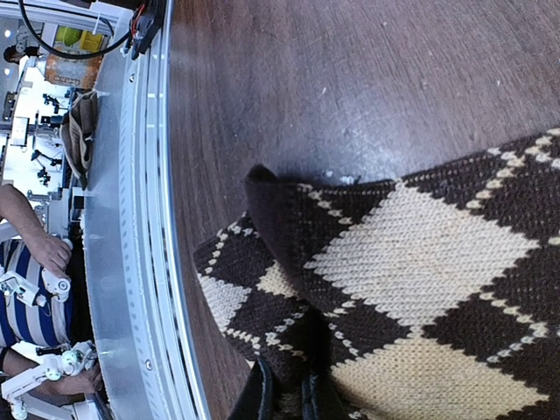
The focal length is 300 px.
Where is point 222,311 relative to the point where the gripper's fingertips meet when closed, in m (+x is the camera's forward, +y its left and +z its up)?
(0.005, 0.023, 0.019)

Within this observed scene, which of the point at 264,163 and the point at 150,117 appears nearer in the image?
the point at 264,163

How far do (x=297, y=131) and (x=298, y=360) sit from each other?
2.94 inches

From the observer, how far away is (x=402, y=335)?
2.58 inches

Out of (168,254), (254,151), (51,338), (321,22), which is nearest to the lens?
(321,22)

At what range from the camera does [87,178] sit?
516 millimetres

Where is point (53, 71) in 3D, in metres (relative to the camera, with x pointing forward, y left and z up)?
(0.569, 0.618, 0.367)

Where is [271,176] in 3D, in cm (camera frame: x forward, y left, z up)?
(10.4, 0.4, 1.1)

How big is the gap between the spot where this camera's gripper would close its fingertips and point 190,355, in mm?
98

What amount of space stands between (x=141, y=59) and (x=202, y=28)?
152 millimetres

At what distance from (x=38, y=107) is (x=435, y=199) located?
128.33 inches

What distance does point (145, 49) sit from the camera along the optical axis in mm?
261

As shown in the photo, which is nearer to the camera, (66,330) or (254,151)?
(254,151)

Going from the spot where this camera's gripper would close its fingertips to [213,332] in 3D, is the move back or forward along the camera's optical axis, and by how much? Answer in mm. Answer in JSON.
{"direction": "forward", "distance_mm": 49}

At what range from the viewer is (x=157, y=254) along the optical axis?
7.68 inches

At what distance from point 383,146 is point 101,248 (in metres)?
0.417

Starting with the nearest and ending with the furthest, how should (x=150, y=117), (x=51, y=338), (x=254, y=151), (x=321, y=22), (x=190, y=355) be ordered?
(x=321, y=22) < (x=254, y=151) < (x=190, y=355) < (x=150, y=117) < (x=51, y=338)

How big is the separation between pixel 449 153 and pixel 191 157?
13.5 centimetres

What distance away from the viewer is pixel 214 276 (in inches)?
4.02

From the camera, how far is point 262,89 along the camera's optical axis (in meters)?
0.117

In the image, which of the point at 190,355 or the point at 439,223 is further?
the point at 190,355

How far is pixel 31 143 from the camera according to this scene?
2182mm

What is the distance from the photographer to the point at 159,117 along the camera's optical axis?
206 millimetres

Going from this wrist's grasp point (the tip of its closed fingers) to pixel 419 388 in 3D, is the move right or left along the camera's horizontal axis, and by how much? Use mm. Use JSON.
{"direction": "right", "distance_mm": 33}

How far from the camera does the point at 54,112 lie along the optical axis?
2.175 metres

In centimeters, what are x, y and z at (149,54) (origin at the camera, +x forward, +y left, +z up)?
(25.1, 13.6, 15.5)
